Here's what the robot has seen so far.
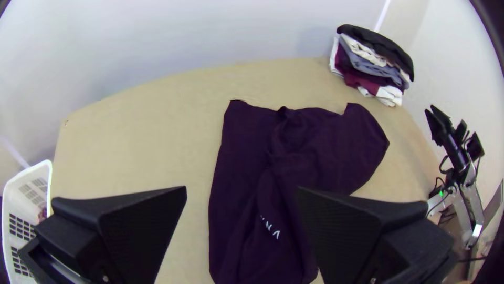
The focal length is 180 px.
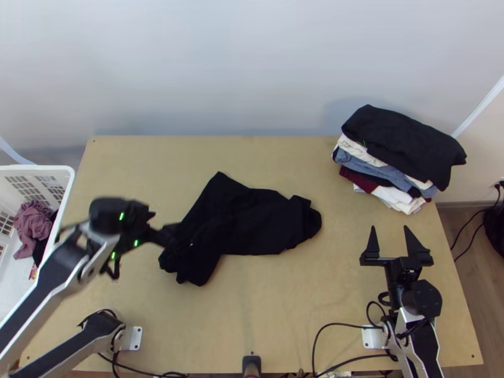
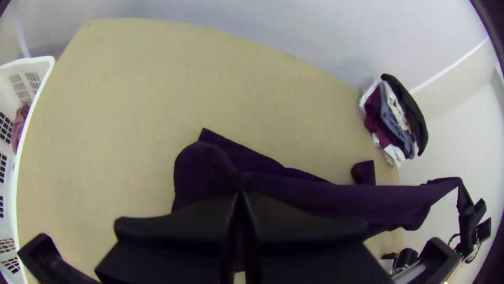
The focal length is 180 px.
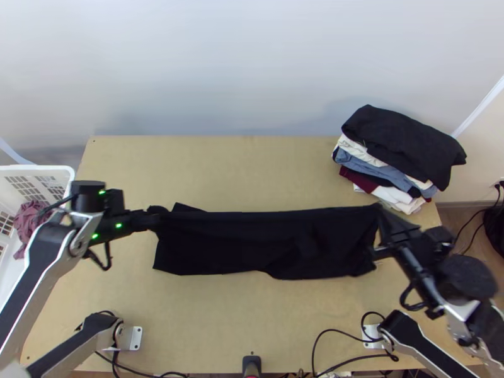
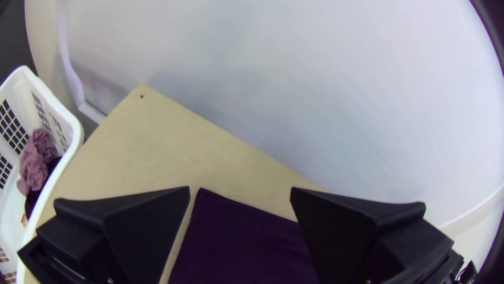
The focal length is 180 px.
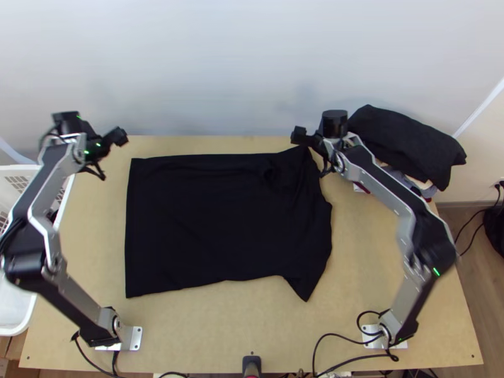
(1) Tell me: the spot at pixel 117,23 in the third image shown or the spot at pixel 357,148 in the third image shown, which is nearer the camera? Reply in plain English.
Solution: The spot at pixel 117,23 in the third image shown, I think.
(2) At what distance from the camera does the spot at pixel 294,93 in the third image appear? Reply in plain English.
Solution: Close to 16.5 inches.
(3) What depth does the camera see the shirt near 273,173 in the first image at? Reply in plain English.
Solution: About 10.4 inches.
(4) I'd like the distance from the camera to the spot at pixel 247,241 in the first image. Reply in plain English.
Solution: Roughly 8.0 inches.
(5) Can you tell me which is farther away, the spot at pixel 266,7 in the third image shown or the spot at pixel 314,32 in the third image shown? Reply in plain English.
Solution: I'd go with the spot at pixel 314,32 in the third image shown.
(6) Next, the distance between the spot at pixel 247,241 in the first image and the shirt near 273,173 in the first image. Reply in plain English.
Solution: 4.3 inches or so.
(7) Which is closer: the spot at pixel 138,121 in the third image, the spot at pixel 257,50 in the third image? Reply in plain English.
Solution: the spot at pixel 138,121 in the third image
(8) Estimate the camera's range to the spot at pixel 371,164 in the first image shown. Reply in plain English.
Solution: That's 11.4 inches.
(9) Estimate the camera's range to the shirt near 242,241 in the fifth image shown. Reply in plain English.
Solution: Somewhere near 9.3 inches.
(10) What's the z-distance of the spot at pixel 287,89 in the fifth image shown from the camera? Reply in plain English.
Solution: 11.7 inches or so.
